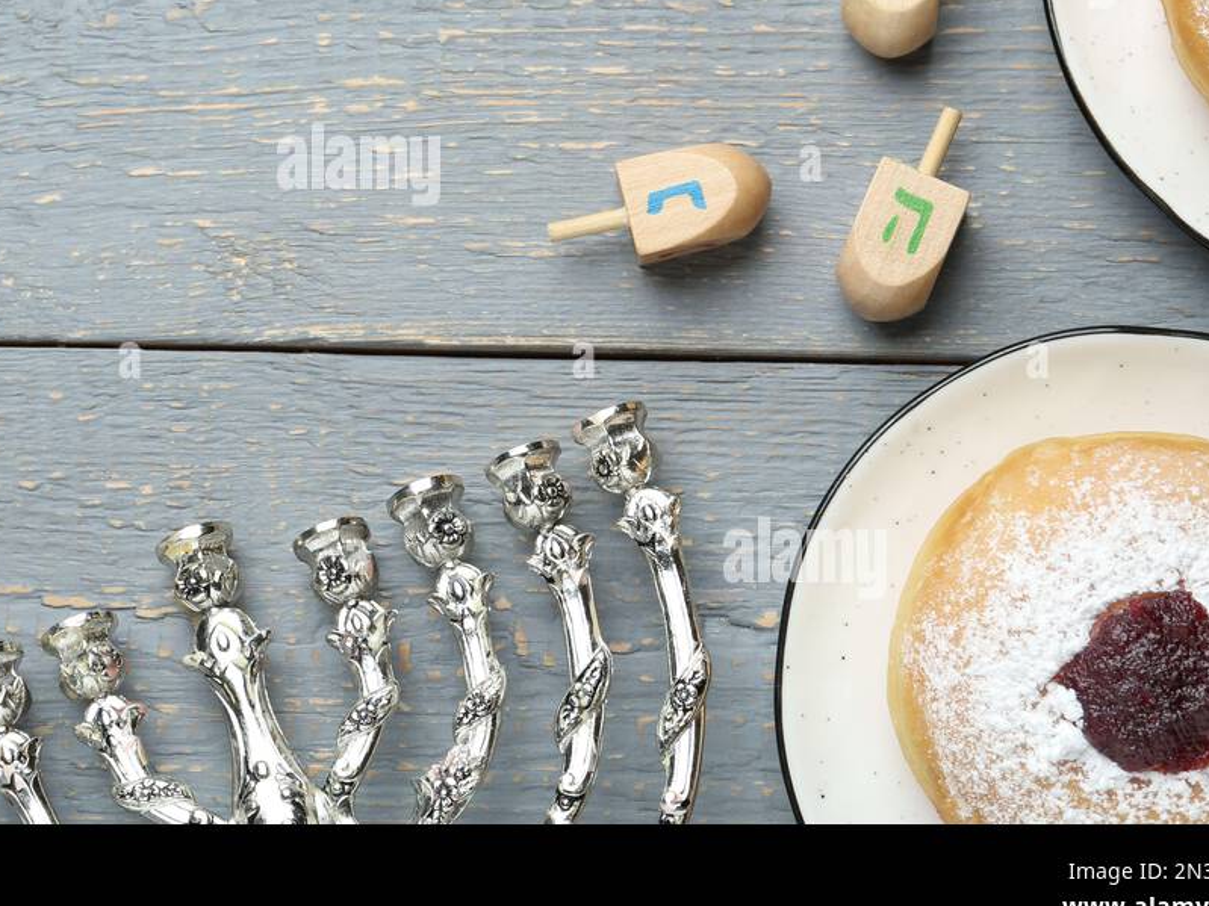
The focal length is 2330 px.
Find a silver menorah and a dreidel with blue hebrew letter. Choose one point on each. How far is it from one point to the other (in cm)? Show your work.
Silver menorah: pixel (356, 639), depth ≈ 46.2 cm
Dreidel with blue hebrew letter: pixel (680, 201), depth ≈ 47.2 cm
Offset in the image plane ≈ 10.9 cm
Depth offset = 47.2 − 46.2 = 1.0 cm
Straight-line distance = √(offset in the image plane² + depth offset²) = √(10.9² + 1.0²) = 10.9 cm
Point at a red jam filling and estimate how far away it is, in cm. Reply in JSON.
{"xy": [1162, 684], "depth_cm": 42.3}
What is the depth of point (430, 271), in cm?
49.0
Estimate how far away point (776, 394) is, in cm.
48.3
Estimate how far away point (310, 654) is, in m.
0.48
